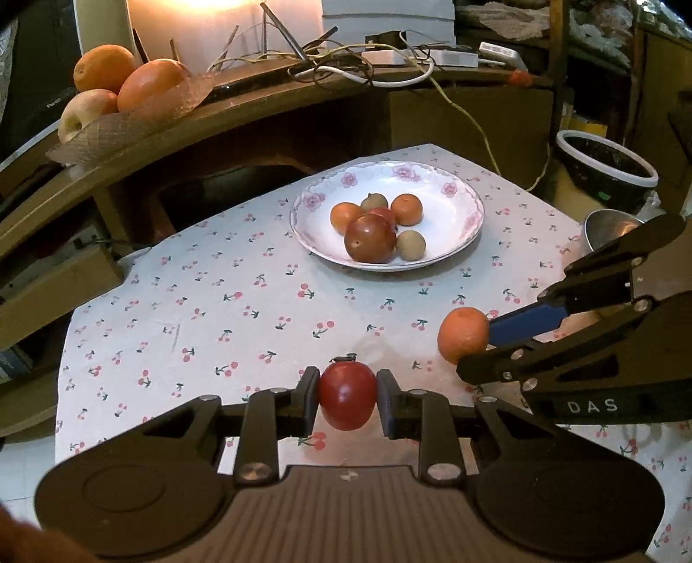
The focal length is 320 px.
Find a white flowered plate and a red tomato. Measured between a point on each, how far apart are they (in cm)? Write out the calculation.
White flowered plate: pixel (453, 210), depth ≈ 30.4 cm
Red tomato: pixel (347, 383), depth ≈ 14.3 cm
Difference in the image plane ≈ 16.6 cm
Depth difference = 30.4 - 14.3 = 16.1 cm
Distance = √(difference in the image plane² + depth difference²) = √(16.6² + 16.1²) = 23.1 cm
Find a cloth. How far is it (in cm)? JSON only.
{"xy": [227, 309], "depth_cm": 26.5}
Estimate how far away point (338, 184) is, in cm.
34.3
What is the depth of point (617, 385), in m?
0.07
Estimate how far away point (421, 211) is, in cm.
29.9
